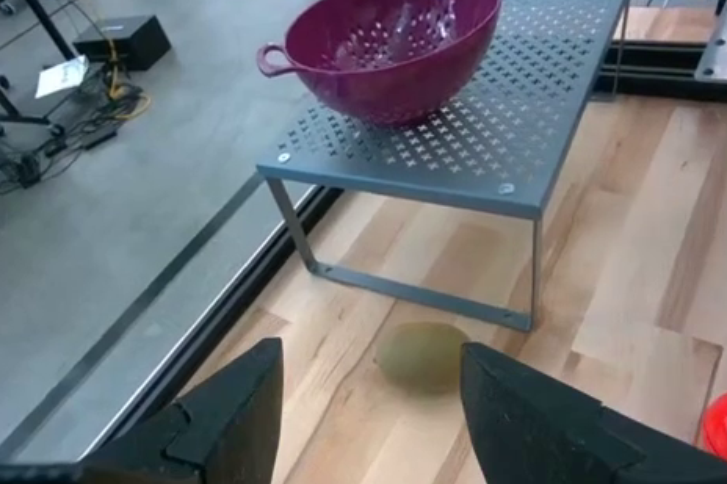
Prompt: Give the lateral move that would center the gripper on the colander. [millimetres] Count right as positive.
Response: 34

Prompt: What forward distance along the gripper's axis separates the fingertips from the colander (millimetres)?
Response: 321

